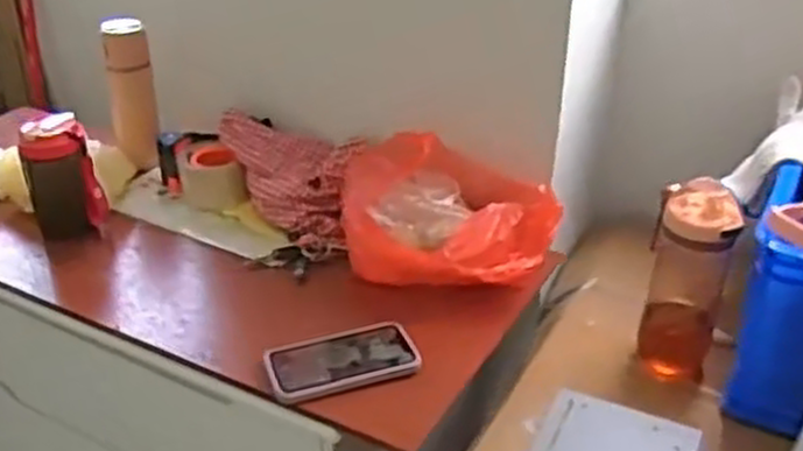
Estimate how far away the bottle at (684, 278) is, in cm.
96.8
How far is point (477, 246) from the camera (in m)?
0.997
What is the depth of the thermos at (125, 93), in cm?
133.4
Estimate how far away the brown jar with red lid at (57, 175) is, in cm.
120.6
